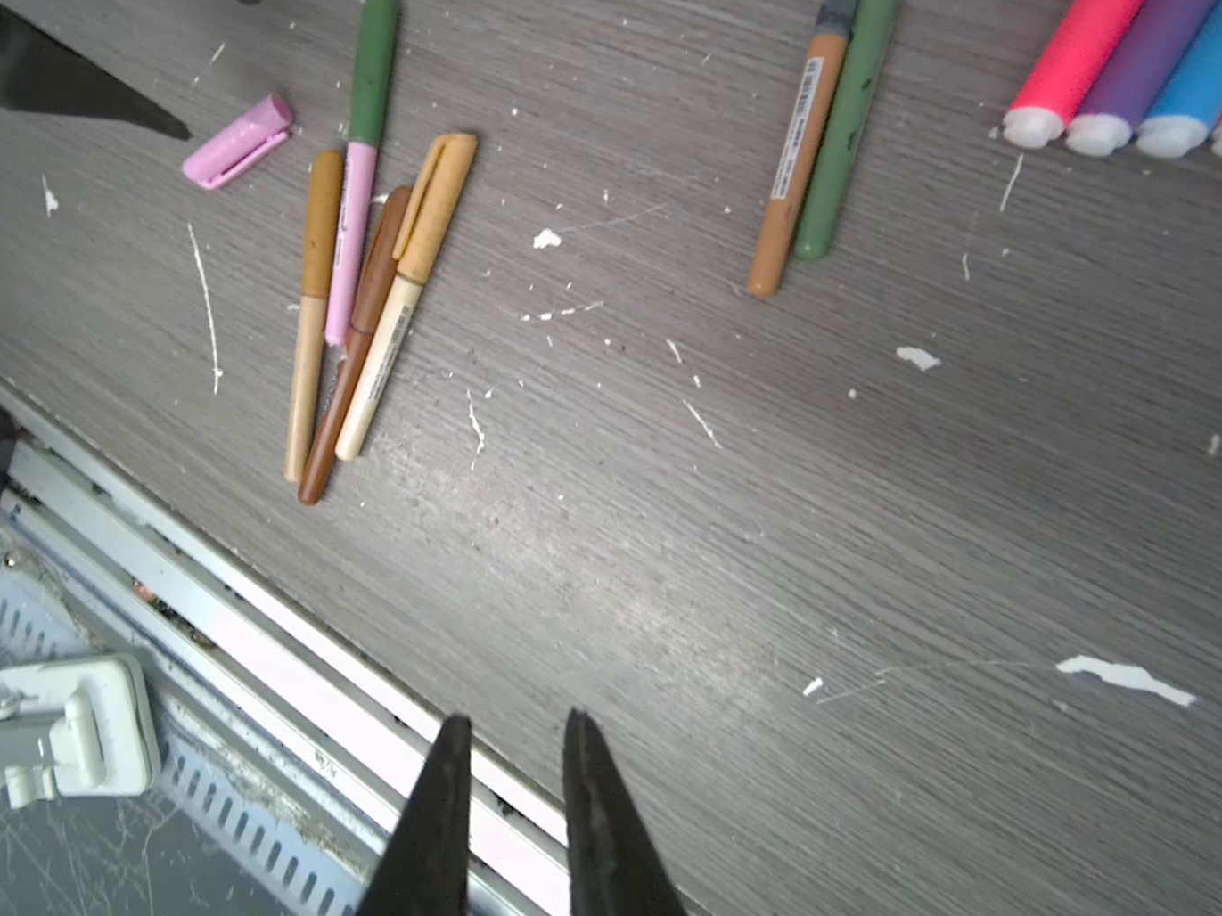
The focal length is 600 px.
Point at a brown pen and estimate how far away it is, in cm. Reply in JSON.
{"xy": [378, 269], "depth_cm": 25.1}
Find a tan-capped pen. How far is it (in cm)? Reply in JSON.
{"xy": [331, 165], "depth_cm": 25.5}
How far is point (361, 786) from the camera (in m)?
0.28
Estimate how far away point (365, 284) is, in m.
0.25
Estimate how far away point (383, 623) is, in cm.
27.3
